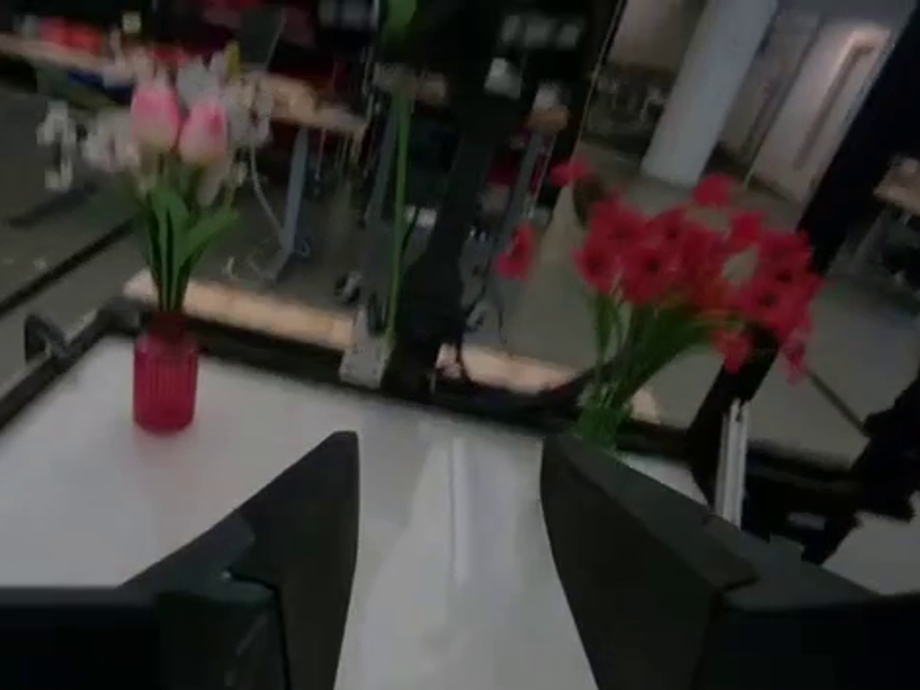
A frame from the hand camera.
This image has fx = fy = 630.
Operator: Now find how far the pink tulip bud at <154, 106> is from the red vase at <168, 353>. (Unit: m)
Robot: Estimated: 0.235 meters.
